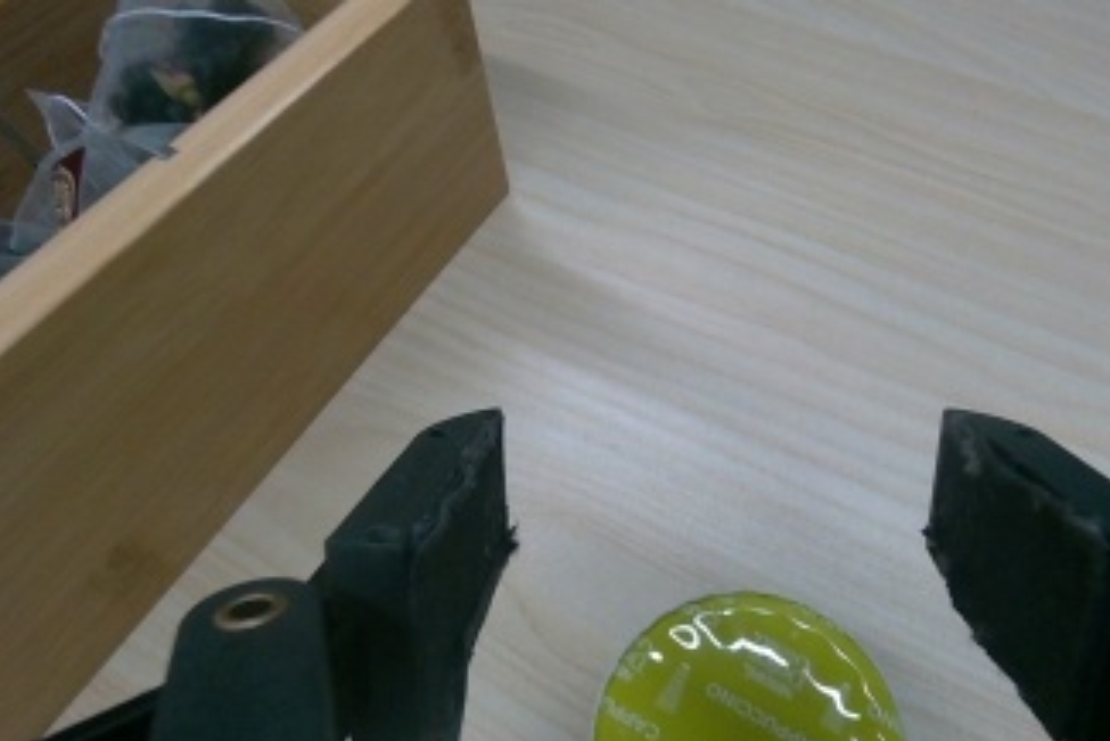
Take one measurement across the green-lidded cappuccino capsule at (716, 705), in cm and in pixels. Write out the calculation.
Physical size ≈ 5.1 cm
Opposite edges: (599, 705), (893, 705)
Size in pixels = 893 - 599 = 294 px
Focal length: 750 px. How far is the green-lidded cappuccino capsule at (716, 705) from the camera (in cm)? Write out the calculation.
Depth = focal length * physical size / size in pixels = 750 * 5.1 / 294 = 13.0 cm
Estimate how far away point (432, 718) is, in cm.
7.0
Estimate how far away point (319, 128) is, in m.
0.157
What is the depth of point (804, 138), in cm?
25.1
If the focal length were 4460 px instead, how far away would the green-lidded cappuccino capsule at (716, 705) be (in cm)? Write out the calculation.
Depth = focal length * physical size / size in pixels = 4460 * 5.1 / 294 = 77.4 cm
